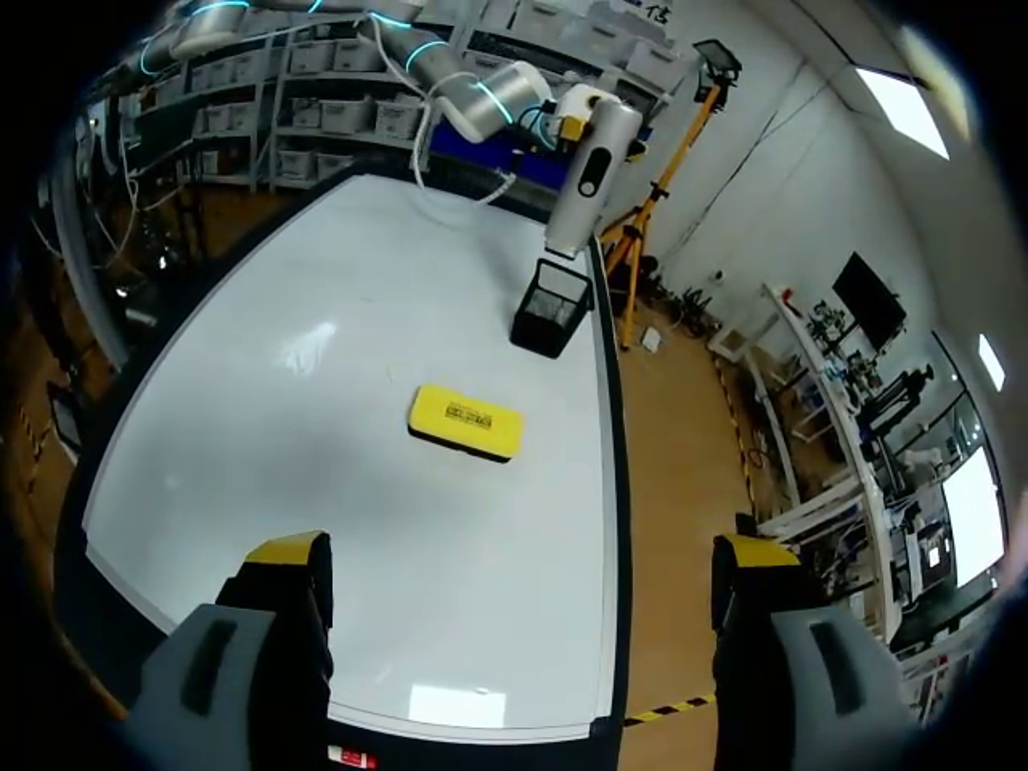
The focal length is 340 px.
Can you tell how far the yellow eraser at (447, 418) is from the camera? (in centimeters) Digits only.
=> 32.7
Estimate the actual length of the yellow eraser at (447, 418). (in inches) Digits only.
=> 4.3
